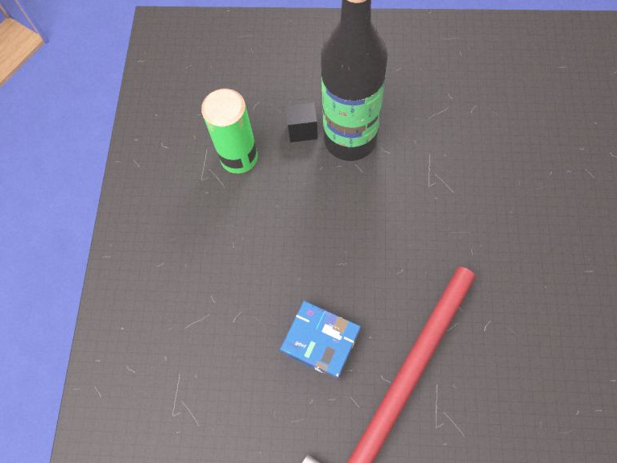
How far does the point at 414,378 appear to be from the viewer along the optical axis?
706 millimetres

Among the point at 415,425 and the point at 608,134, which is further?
the point at 608,134

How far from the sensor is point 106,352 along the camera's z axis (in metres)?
0.756

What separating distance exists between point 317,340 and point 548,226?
1.124 ft

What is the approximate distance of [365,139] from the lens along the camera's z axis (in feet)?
2.599

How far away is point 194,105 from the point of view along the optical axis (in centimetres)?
88.3

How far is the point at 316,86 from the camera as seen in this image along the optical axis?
886mm

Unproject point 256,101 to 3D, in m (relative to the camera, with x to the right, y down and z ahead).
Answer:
(-0.076, -0.190, 0.881)

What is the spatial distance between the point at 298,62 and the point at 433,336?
0.454 m

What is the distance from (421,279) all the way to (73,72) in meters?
1.527

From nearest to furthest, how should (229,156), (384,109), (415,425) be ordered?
(415,425), (229,156), (384,109)

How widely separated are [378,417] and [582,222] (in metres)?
0.375

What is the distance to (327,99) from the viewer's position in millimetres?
726

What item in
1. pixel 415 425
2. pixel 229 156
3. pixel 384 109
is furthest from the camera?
pixel 384 109

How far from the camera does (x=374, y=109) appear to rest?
0.736 meters

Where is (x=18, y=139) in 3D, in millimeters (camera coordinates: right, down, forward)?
(-869, -276, 1806)

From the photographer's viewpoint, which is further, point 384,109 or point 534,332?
point 384,109

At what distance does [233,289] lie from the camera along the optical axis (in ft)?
2.555

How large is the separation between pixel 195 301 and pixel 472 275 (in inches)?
13.91

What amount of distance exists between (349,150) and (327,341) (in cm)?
26.0

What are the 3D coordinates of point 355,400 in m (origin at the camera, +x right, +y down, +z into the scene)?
(0.057, 0.203, 0.722)

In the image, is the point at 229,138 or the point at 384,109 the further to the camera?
the point at 384,109

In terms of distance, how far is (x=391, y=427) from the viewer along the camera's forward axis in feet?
2.274
